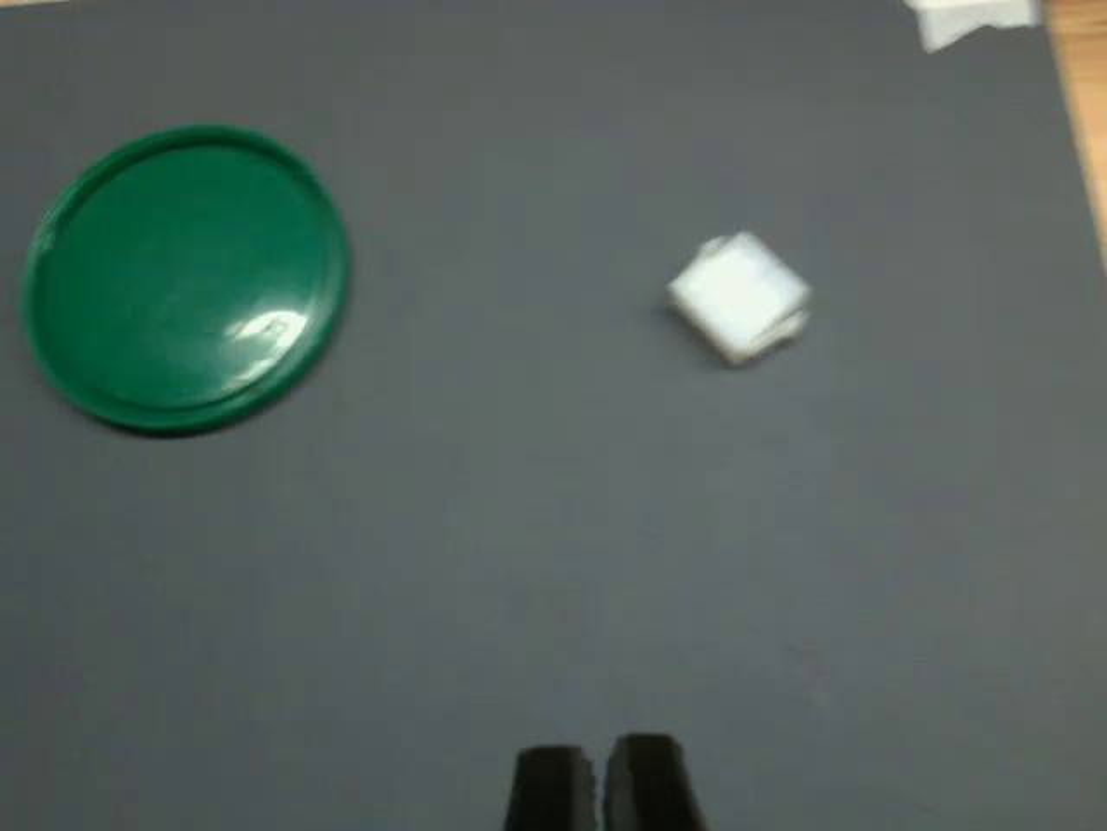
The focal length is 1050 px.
Prompt: If the white terminal were moved slightly rightward in the frame, would it get farther from the green lid in the image?
Response: yes

Prompt: Would the left arm have the shorter reach to the white terminal, if arms stood at the photo's left and right edges?
Response: no

